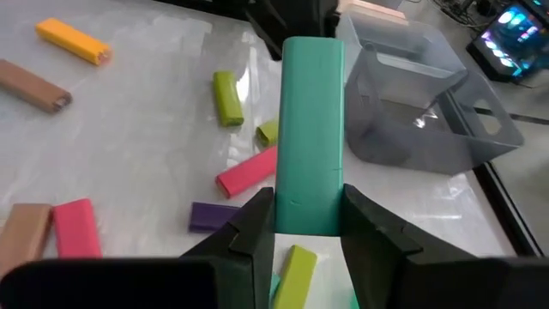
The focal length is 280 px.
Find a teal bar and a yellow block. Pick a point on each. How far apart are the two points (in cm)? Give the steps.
Teal bar: pixel (310, 166), depth ≈ 10.2 cm
Yellow block: pixel (54, 31), depth ≈ 30.7 cm
Difference in the image plane ≈ 29.2 cm
Depth difference = 30.7 - 10.2 = 20.5 cm
Straight-line distance = sqrt(difference in the image plane^2 + depth difference^2) = sqrt(29.2^2 + 20.5^2) = 35.7 cm
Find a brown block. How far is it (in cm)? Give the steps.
Position in the image: (21, 82)
Edges: (25, 99), (37, 76)
Size in the image = sqrt((37 - 25)^2 + (99 - 76)^2) = 26 px
Physical size ≈ 2.5 cm
Distance from the camera = focal length * physical size / size in the image = 280 * 2.5 / 26 = 26.9 cm
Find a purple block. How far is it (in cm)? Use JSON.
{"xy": [210, 215], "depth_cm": 24.7}
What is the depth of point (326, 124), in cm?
10.5
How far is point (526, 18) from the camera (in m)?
2.445
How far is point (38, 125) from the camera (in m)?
0.261
